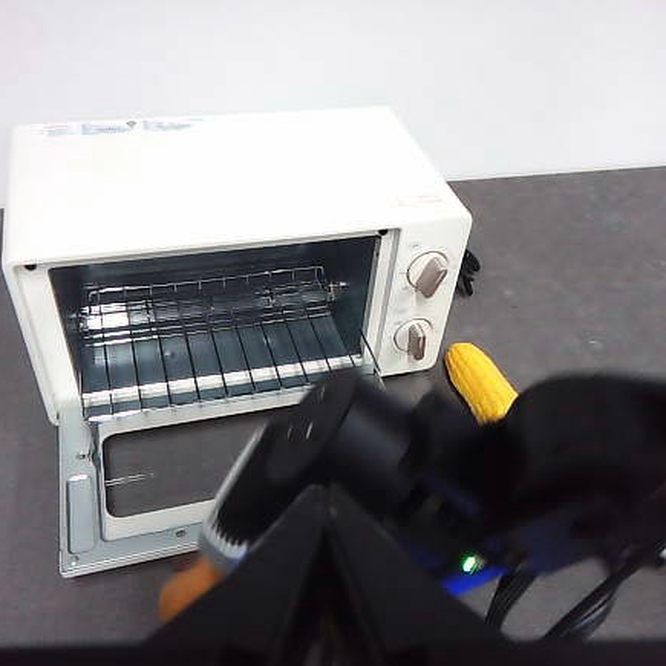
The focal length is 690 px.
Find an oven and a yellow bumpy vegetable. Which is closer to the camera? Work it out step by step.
Oven: at (323, 228), depth ≈ 53.1 cm
Yellow bumpy vegetable: at (476, 378), depth ≈ 66.9 cm
Compare the depths: 53.1 < 66.9
Closer to the camera: oven
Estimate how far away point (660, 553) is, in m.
0.28
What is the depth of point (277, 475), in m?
0.28
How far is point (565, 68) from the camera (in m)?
0.94
